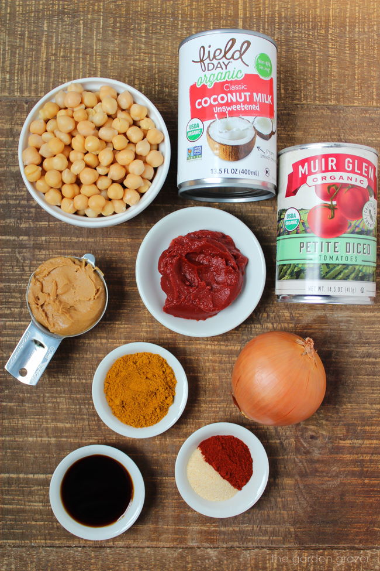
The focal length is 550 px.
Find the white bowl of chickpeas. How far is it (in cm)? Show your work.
Position in the image: (95, 152)
Endpoints: (19, 161), (169, 143)
Apparent span = sqrt((169 - 19)^2 + (161 - 143)^2) = 151 px
Actual span: about 11.7 cm
Distance = focal length * actual span / apparent span = 550 * 11.7 / 151 = 42.6 cm
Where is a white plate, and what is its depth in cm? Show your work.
Position in the image: (182, 228)
Endpoints: (148, 232), (254, 308)
Apparent span = sqrt((254 - 148)^2 + (308 - 232)^2) = 130 px
Actual span: about 10.5 cm
Distance = focal length * actual span / apparent span = 550 * 10.5 / 130 = 44.4 cm
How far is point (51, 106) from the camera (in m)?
0.418
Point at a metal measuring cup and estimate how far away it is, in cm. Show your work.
Position in the image: (41, 341)
Endpoints: (14, 378), (94, 257)
Apparent span = sqrt((94 - 14)^2 + (378 - 257)^2) = 145 px
Actual span: about 11.6 cm
Distance = focal length * actual span / apparent span = 550 * 11.6 / 145 = 44.0 cm
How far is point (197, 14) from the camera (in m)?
0.466
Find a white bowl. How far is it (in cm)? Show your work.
Position in the image: (155, 181)
Endpoints: (97, 227), (102, 77)
Apparent span = sqrt((102 - 97)^2 + (227 - 77)^2) = 150 px
Actual span: about 11.6 cm
Distance = focal length * actual span / apparent span = 550 * 11.6 / 150 = 42.5 cm
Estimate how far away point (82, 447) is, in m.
0.458
